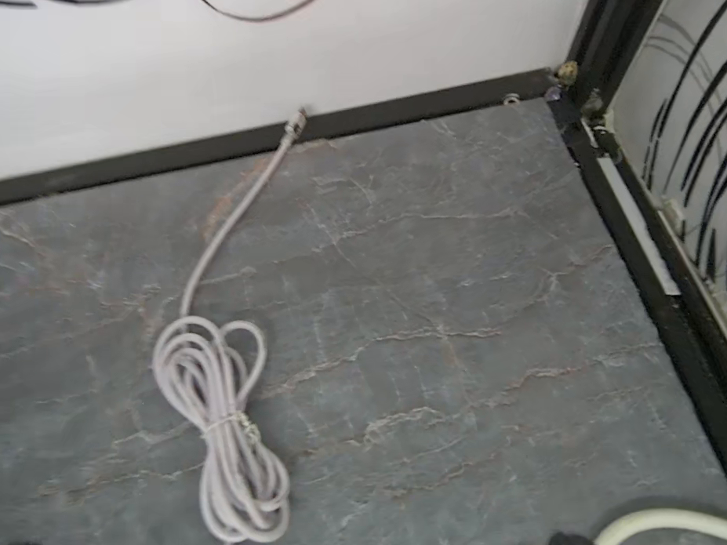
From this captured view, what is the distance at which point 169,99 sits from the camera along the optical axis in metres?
0.351

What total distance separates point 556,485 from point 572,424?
2.9 centimetres

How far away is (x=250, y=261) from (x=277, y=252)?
0.056 ft

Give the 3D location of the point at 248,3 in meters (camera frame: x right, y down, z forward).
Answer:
(-0.071, -0.153, 0.311)

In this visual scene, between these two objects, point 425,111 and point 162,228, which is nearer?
point 162,228

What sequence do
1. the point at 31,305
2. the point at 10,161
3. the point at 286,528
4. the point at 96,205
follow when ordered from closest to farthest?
the point at 286,528
the point at 31,305
the point at 96,205
the point at 10,161

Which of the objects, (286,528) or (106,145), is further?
(106,145)

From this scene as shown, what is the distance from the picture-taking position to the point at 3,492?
0.256 meters

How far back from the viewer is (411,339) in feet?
0.962

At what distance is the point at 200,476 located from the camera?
0.262 m

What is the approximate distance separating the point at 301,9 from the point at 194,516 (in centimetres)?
27.7

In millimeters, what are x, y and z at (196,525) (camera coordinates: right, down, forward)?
(-83, 116, 251)

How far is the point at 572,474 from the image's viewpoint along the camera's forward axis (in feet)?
0.862

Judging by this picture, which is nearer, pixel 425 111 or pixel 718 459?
pixel 718 459

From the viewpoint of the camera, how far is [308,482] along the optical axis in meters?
0.261

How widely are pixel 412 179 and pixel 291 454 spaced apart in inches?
6.83

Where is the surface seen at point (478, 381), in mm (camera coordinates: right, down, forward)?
(56, 52, 283)

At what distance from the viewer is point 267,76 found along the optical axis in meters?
0.353

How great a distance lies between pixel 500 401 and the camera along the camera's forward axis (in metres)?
0.278

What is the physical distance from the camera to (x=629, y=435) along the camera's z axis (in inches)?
10.64

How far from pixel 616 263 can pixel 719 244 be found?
0.074 meters

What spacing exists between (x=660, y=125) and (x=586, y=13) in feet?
0.276

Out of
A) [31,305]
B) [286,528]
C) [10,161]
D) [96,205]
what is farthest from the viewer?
[10,161]
